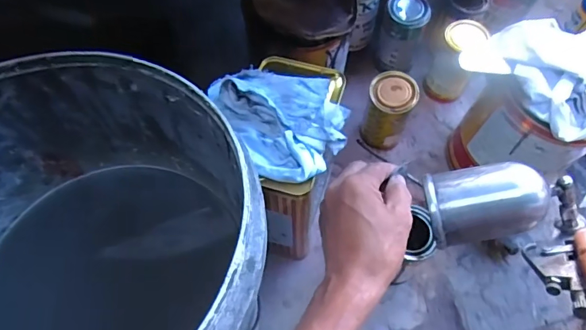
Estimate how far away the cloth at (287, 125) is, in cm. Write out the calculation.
Edges: (220, 110), (350, 110)
True span ≈ 14.3 cm
Span in pixels = 350 - 220 = 130 px
Focal length ≈ 430 px
Depth = focal length * true span / span in pixels = 430 * 14.3 / 130 = 47.3 cm
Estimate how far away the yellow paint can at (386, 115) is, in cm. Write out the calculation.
Edges: (404, 72), (368, 145)
True span ≈ 13.3 cm
Span in pixels = sqrt((404 - 368)^2 + (145 - 72)^2) = 81 px
Depth = focal length * true span / span in pixels = 430 * 13.3 / 81 = 70.6 cm
